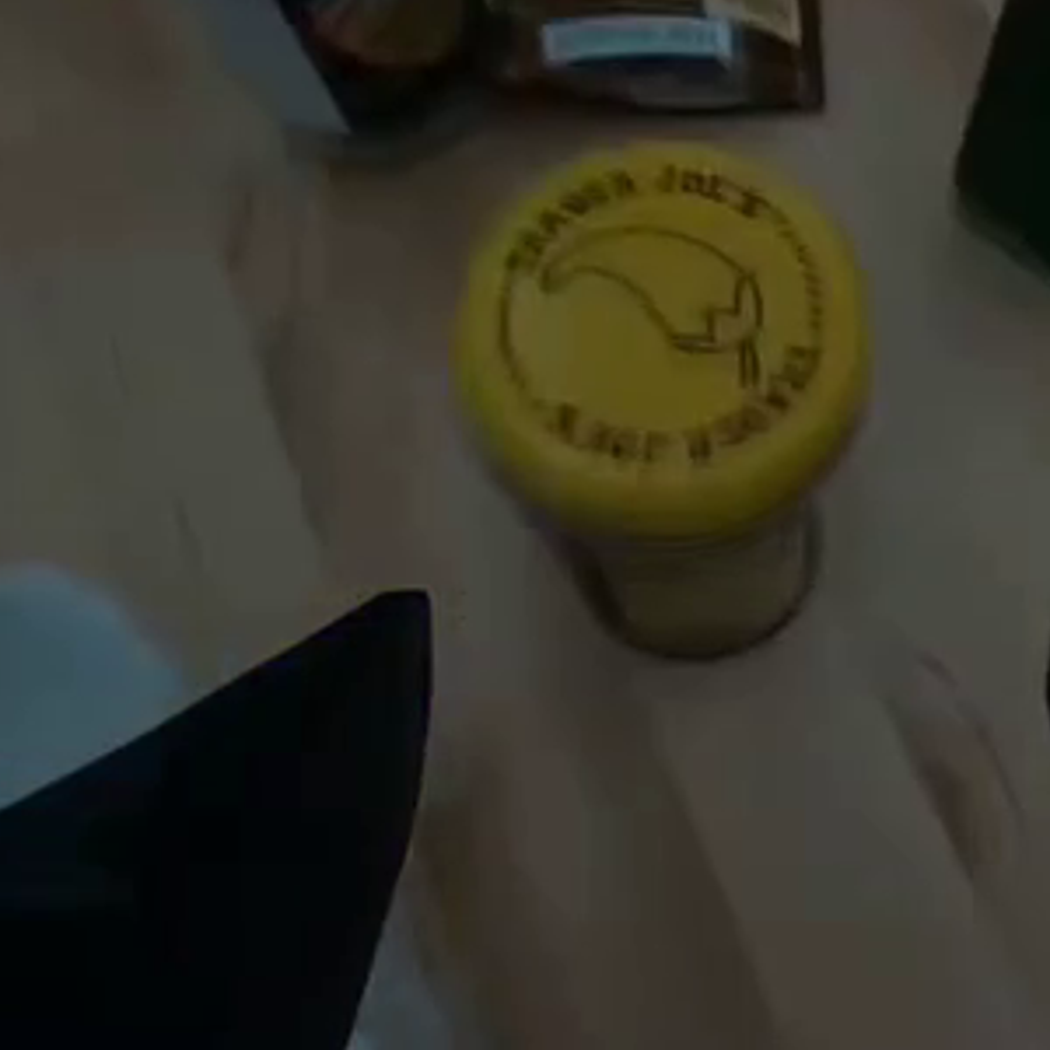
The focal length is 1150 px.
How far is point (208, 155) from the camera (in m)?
0.28
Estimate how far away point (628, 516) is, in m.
0.12
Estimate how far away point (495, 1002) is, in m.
0.21
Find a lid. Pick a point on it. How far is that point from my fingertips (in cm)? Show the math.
Where the fingertips would meet: at (756, 634), depth: about 10.9 cm
Lid: at (663, 337), depth: about 12.8 cm
Ahead = object depth - fingertip depth = 12.8 - 10.9 = 1.9 cm
Right of the fingertips: about -0.9 cm
Down from the fingertips: about -3.0 cm
Distance = sqrt(ahead^2 + right^2 + down^2) = sqrt(1.9^2 + (-0.9)^2 + (-3.0)^2) = 3.7 cm
